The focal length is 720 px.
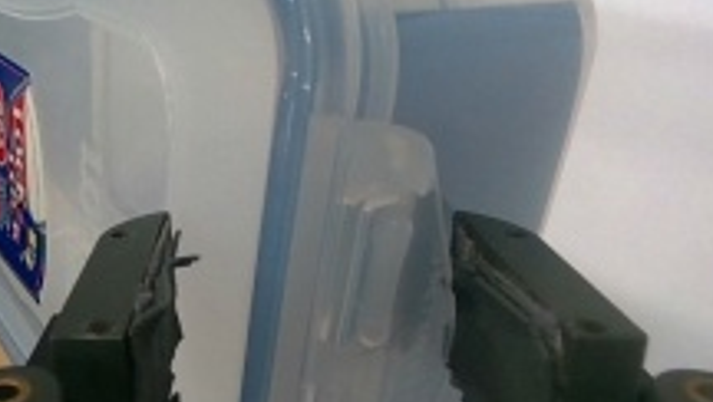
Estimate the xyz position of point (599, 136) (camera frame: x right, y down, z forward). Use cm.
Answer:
(6.3, -1.7, 20.3)

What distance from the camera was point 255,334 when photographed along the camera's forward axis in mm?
93

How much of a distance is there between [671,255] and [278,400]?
119 mm

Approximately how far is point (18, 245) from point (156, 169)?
0.10m

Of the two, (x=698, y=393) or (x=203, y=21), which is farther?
(x=203, y=21)

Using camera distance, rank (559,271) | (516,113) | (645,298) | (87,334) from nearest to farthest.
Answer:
(87,334) < (559,271) < (516,113) < (645,298)

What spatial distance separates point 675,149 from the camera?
7.55 inches

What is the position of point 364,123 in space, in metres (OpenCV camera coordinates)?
(0.001, -0.009, 0.089)

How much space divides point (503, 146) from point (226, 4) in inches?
2.28

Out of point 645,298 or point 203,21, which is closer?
point 203,21

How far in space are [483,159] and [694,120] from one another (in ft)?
0.31

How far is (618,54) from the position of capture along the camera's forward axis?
21.4 centimetres

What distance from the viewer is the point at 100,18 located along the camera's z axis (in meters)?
0.13

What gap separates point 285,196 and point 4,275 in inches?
6.29

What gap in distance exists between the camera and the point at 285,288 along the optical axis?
0.09 metres

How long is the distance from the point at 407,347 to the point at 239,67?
48 millimetres

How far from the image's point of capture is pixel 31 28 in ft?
0.54

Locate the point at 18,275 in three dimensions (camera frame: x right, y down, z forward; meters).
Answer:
(-0.101, 0.022, 0.201)

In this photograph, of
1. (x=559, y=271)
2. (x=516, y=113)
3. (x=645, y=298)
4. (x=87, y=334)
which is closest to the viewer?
(x=87, y=334)

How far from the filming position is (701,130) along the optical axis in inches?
7.54

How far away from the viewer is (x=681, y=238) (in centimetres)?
17.9

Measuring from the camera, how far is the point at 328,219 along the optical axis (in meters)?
0.09
